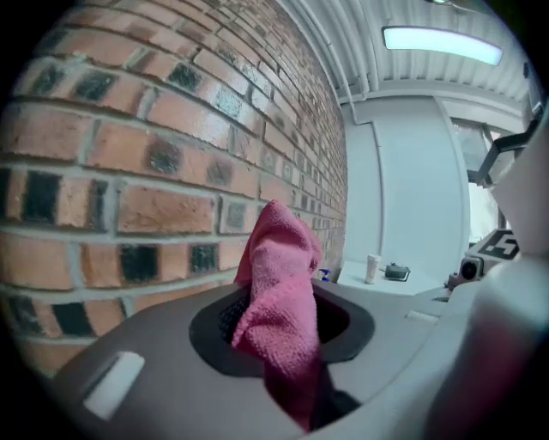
If I drew a straight line from the spot at <230, 140> to the spot at <283, 177>, how long would it be, in cm? approximately 15.2 cm
From the spot at <252, 135>, how far is the spot at <203, 108>, in cm? approximately 9.6 cm
What's the depth of the spot at <230, 140> in this frame, in cm? approximately 17.6 cm
i need the depth for the spot at <225, 292>
Use cm. approximately 7.9 cm
Can you see whether the spot at <252, 135> or the spot at <203, 108> is farther from the camera? the spot at <252, 135>
What depth does the camera see the spot at <283, 177> at, in cm? approximately 29.7 cm
